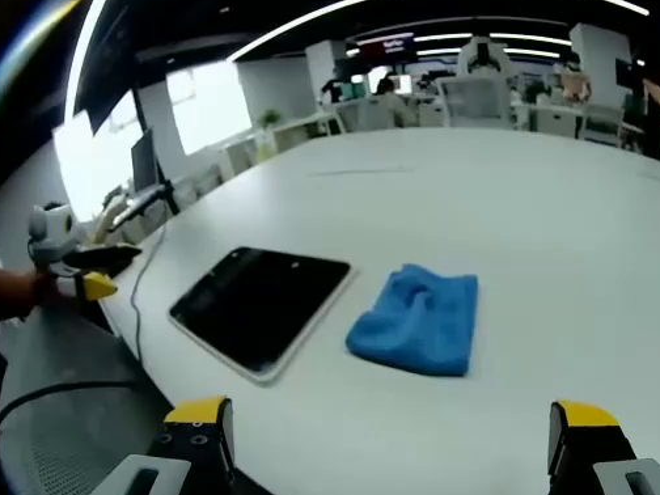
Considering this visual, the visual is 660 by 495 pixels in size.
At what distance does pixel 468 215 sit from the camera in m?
0.345

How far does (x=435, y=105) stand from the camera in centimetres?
239.5

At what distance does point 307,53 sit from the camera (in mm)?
5597

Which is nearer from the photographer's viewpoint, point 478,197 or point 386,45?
point 478,197

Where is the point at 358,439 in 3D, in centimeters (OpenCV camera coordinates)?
(1.4, 12.4, 14.7)

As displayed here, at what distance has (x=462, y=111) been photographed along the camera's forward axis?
5.115ft

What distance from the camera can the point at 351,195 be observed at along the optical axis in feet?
1.646

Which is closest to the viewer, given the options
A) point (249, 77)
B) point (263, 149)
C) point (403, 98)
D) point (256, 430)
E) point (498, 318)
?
point (256, 430)

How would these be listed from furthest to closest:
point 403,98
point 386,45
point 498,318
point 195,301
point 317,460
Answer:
1. point 386,45
2. point 403,98
3. point 195,301
4. point 498,318
5. point 317,460

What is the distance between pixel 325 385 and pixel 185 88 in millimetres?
5778

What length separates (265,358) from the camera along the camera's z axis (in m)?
0.224

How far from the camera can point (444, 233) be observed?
322 millimetres

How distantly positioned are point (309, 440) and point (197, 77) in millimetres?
5959

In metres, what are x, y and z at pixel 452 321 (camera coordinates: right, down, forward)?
(0.095, 0.057, 0.194)

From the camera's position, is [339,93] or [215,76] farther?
[215,76]

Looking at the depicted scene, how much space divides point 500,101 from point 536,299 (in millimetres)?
1727

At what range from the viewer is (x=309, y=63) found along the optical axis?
18.746ft

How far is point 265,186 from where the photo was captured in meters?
0.746

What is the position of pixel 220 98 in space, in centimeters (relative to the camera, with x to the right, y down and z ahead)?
(-227.9, -297.9, 463.6)

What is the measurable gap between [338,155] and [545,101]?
9.176 ft

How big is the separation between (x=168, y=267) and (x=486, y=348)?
54.2 centimetres

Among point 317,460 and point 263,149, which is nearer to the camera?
point 317,460

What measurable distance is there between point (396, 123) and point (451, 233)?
1.998 meters
